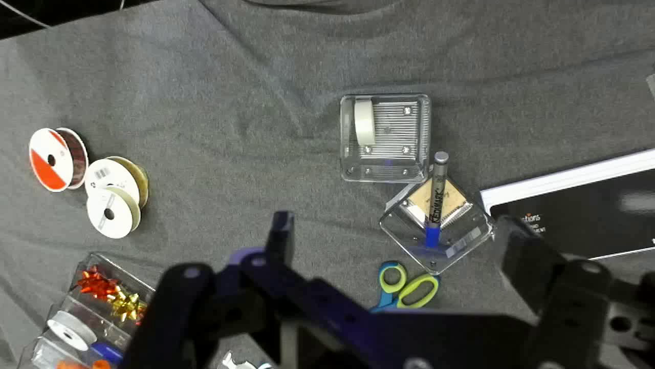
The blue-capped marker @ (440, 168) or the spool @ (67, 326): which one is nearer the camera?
blue-capped marker
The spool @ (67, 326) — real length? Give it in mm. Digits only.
77
